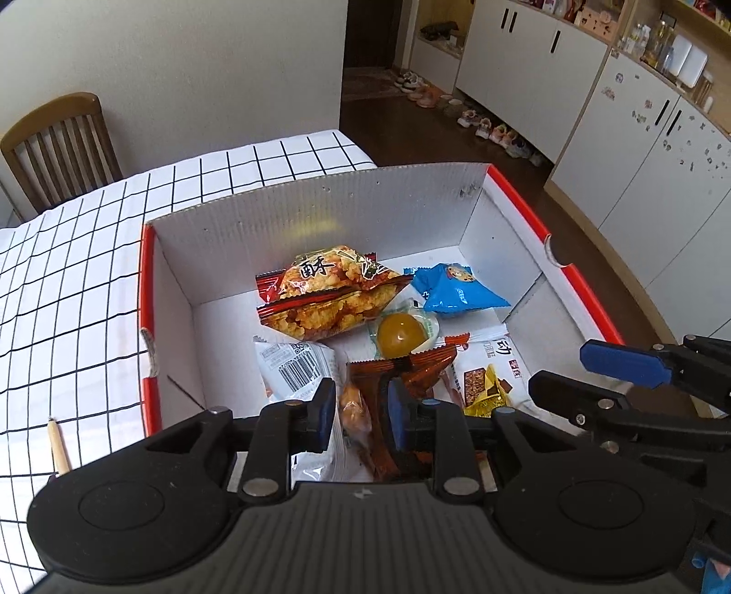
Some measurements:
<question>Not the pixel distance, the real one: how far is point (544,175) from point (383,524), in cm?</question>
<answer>Looks like 220.0 centimeters.</answer>
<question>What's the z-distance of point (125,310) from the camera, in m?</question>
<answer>Roughly 0.274 meters.</answer>
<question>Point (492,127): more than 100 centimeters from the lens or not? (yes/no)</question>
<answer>Yes</answer>
